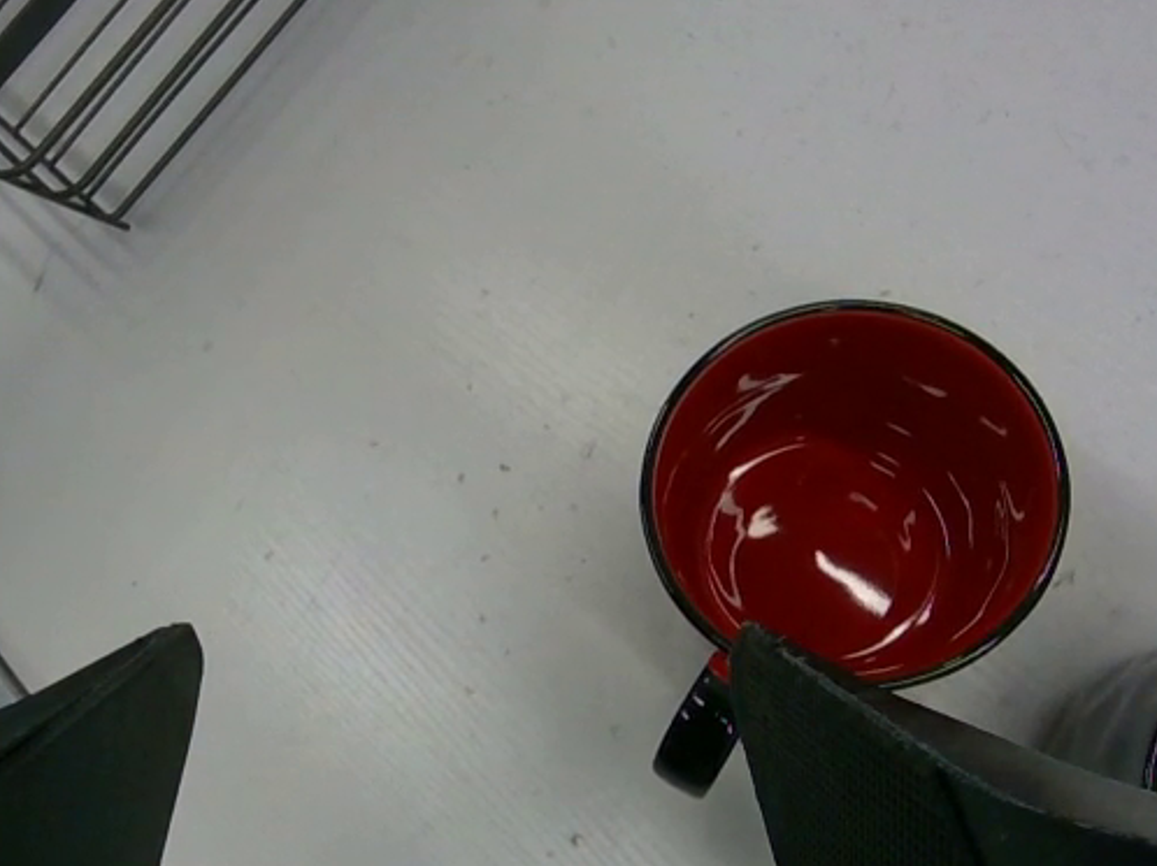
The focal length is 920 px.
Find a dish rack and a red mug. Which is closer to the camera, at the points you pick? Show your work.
Dish rack: pixel (63, 73), depth ~ 40.9 cm
Red mug: pixel (853, 484), depth ~ 27.1 cm
Comparison: 27.1 < 40.9
Closer: red mug
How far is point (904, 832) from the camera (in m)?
0.091
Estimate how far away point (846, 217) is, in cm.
29.6
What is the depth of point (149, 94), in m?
0.396
